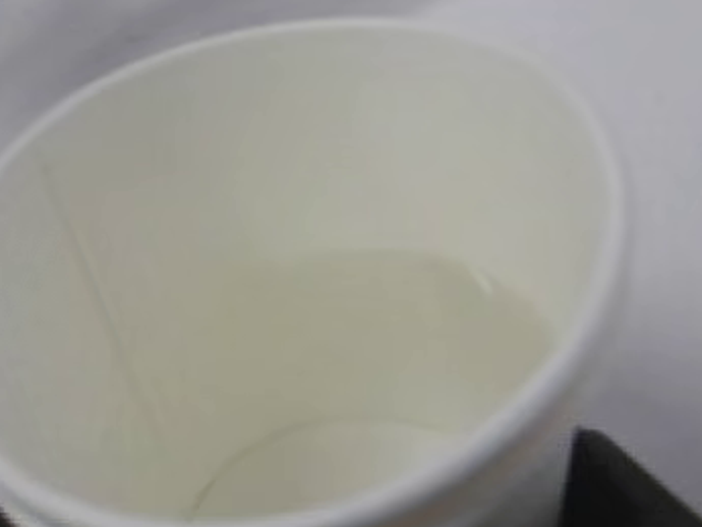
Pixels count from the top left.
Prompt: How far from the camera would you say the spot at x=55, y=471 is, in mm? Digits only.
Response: 104

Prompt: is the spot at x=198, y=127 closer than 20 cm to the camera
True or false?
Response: true

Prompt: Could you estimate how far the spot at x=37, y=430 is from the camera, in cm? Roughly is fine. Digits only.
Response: 11

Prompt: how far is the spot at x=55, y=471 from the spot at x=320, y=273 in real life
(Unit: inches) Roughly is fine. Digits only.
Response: 2

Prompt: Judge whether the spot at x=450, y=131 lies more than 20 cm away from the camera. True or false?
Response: false

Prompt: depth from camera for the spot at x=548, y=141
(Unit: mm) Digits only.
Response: 114

